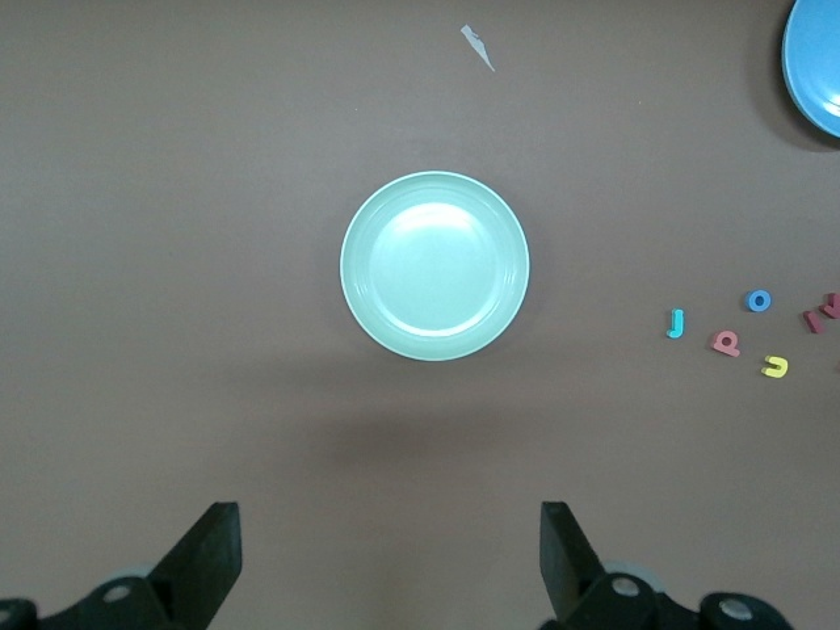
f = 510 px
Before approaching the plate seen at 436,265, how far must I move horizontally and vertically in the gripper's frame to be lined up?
right: 2.3 centimetres; up: 8.7 centimetres
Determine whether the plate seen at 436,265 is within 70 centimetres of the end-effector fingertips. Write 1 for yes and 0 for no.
1
